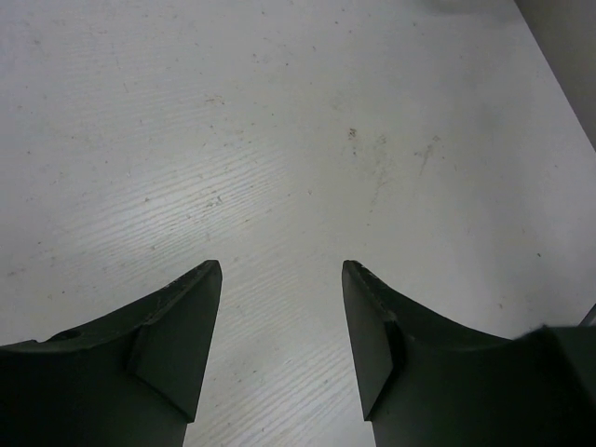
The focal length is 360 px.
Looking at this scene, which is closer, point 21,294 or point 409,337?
point 409,337

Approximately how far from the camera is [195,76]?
0.814 feet

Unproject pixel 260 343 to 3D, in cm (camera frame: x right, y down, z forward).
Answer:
(-1.9, 7.1, 22.4)

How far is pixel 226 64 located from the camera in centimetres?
26.1

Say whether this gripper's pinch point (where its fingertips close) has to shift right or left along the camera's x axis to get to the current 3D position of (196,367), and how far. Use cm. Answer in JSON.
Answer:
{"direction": "left", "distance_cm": 2.6}

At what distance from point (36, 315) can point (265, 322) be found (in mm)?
123

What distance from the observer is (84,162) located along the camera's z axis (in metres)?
0.205

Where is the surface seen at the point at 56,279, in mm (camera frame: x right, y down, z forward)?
(-121, 26, 186)

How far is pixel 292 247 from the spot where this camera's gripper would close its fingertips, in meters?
0.100

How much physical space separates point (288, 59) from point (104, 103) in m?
0.144

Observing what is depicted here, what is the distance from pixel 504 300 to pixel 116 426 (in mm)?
350

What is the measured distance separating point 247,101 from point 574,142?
1.458ft

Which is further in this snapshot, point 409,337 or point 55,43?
point 55,43

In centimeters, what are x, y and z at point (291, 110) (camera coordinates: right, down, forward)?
(0.1, -9.0, 27.7)

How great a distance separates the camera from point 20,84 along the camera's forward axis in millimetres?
200

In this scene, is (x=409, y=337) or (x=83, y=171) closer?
(x=409, y=337)

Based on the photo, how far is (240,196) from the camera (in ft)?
0.792

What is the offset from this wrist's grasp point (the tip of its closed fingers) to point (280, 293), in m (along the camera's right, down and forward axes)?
(-0.002, 0.026, 0.088)

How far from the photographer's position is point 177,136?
0.233 metres

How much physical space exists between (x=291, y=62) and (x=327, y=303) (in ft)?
0.619

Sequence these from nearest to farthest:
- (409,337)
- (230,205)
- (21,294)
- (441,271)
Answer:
(409,337) < (21,294) < (230,205) < (441,271)

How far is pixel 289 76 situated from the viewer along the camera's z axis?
284mm

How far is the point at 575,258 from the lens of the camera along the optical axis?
400 mm

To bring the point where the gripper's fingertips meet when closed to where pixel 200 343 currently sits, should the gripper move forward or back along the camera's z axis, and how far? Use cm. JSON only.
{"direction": "back", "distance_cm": 2.6}

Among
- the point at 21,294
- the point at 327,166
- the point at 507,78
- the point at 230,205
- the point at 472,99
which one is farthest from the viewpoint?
the point at 507,78

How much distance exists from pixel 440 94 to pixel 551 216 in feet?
0.615

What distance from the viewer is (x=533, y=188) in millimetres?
395
